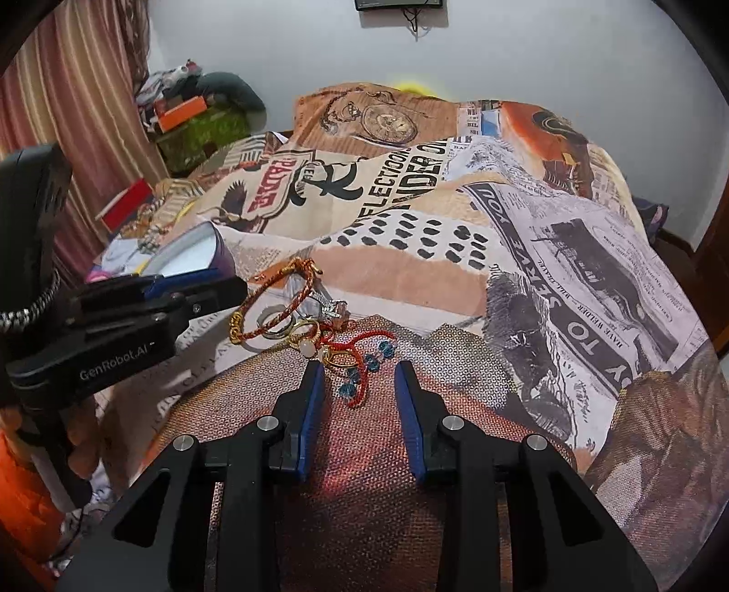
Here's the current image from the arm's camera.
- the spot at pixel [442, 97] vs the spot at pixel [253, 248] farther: The spot at pixel [442, 97].
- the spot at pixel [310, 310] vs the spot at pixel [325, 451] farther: The spot at pixel [310, 310].
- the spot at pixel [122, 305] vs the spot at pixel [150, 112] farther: The spot at pixel [150, 112].
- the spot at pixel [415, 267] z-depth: 17 cm.
